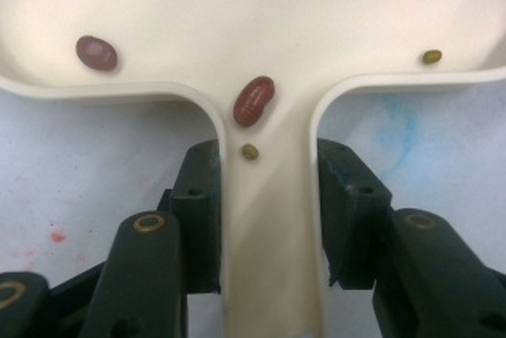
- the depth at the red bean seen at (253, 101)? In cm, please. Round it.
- 10 cm, roughly.
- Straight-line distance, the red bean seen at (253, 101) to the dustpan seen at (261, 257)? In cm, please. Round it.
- roughly 4 cm
